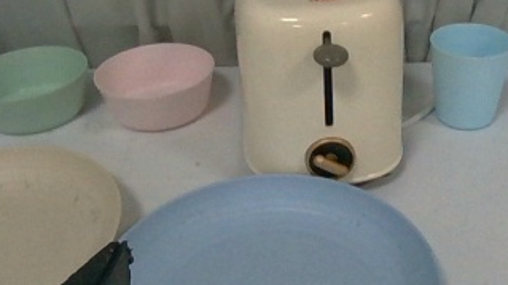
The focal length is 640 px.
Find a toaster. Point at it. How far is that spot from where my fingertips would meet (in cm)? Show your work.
Where the fingertips would meet: pixel (362, 245), depth ≈ 10.0 cm
Toaster: pixel (320, 51), depth ≈ 44.4 cm
Ahead = object depth − fingertip depth = 44.4 − 10.0 = 34.4 cm
Right of the fingertips ≈ -0.2 cm
Down from the fingertips ≈ -5.8 cm
Straight-line distance = √(ahead² + right² + down²) = √(34.4² + (-0.2)² + (-5.8)²) = 34.9 cm
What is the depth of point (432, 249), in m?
0.470
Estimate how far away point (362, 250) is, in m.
0.458
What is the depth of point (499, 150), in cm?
57.8
